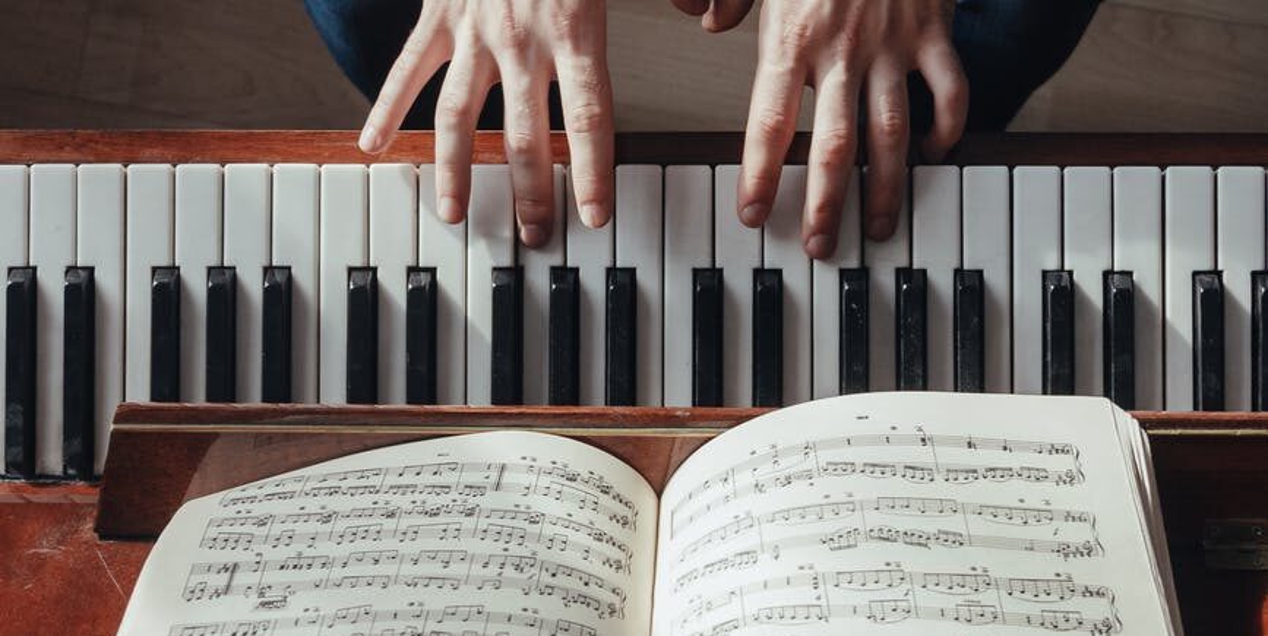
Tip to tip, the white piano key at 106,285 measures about 6 inches.
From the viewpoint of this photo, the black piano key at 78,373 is 33 inches away.
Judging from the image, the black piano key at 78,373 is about 4 inches long.
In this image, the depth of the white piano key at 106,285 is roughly 33 inches.
